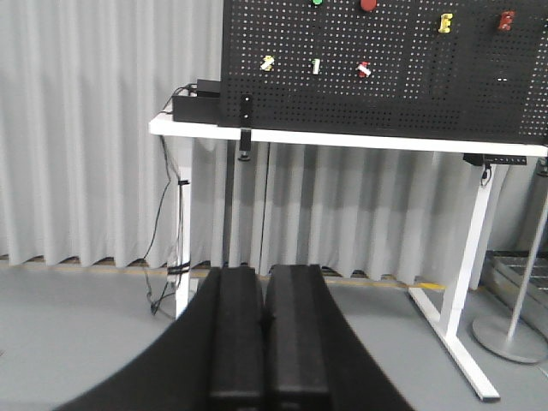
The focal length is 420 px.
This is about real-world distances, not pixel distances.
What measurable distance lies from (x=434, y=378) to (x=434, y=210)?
2.626 ft

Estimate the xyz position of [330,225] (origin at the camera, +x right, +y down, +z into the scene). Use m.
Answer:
(0.315, 0.185, 2.025)

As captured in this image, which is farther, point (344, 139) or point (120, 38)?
point (120, 38)

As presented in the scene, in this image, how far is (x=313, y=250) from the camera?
6.548 ft

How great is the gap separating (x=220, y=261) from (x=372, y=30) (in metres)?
1.263

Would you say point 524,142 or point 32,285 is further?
point 32,285

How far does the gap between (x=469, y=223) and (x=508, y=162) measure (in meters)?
0.408

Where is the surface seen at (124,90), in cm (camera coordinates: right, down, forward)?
(-59.6, -41.0, 179.2)

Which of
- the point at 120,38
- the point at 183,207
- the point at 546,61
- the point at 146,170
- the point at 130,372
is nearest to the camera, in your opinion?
the point at 130,372

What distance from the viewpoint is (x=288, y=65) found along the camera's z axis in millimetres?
1109

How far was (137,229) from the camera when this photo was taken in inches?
78.95

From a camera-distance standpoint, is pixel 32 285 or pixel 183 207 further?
pixel 32 285

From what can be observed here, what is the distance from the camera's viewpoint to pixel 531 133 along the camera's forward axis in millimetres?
1204

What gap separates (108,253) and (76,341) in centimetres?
58.3

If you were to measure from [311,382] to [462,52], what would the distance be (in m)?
1.234

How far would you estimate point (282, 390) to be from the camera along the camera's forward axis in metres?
0.075

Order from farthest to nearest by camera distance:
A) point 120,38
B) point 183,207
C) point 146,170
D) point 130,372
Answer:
point 146,170 → point 120,38 → point 183,207 → point 130,372

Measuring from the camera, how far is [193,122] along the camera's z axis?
117.3 centimetres

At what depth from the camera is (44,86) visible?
1778 millimetres

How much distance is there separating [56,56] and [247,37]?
109.9cm

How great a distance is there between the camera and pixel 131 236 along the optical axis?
199.2cm

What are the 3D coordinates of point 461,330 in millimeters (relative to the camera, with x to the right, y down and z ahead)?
(823, 600, 1783)

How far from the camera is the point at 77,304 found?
5.626 feet
